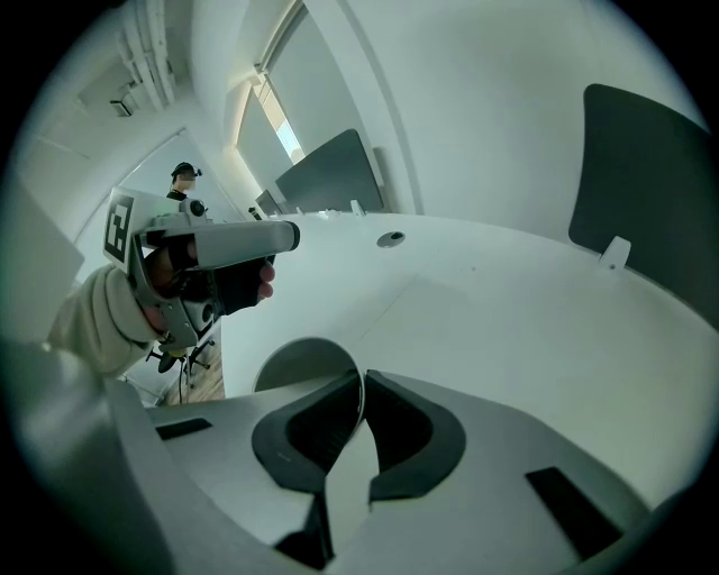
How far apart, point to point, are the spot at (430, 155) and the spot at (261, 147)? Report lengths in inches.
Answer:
61.4 inches
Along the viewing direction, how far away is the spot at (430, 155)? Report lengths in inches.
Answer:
13.8 inches
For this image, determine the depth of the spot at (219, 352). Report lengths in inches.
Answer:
62.9 inches
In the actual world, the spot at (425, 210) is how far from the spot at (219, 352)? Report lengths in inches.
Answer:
94.7 inches
